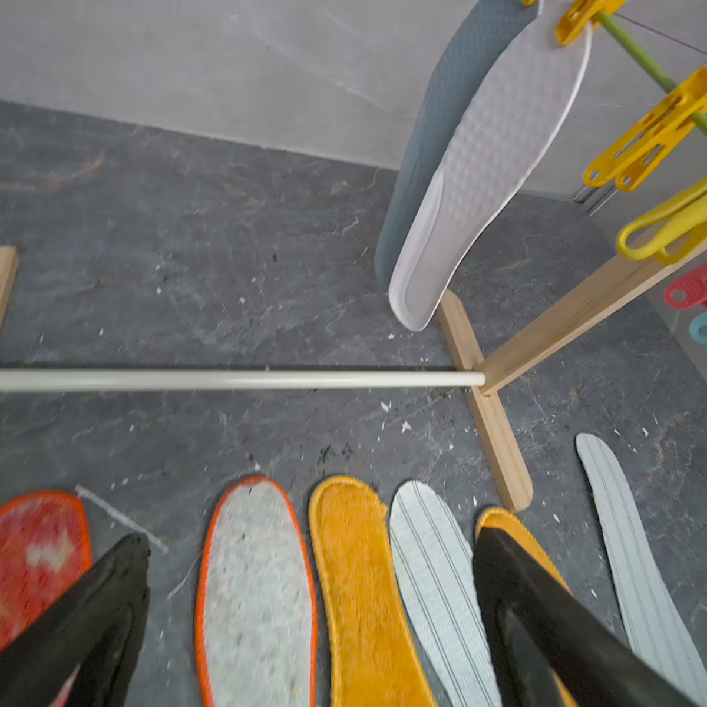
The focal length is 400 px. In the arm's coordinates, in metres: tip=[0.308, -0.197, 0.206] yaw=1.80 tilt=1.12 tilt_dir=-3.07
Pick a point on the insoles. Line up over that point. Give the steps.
Insoles: pixel (258, 587)
Where the gripper would land: (220, 612)
Gap right in the picture ~ 0.022 m
Gap up in the picture ~ 0.013 m
Picture right, in the arm's axes = (cos(yaw), sin(yaw)) = (cos(1.80), sin(1.80)) = (-0.227, 0.974)
Picture up, in the arm's axes = (-sin(yaw), cos(yaw)) = (-0.974, -0.227)
Move = gap right * picture right + gap up * picture up = 0.022 * (-0.227, 0.974) + 0.013 * (-0.974, -0.227) = (-0.018, 0.018) m
New position = tip + move = (0.308, -0.197) + (-0.018, 0.018) = (0.290, -0.179) m
Distance to move = sqrt((-0.018)**2 + 0.018**2) = 0.025 m
Already lined up (within 0.02 m)? 0.025 >= 0.02, so no
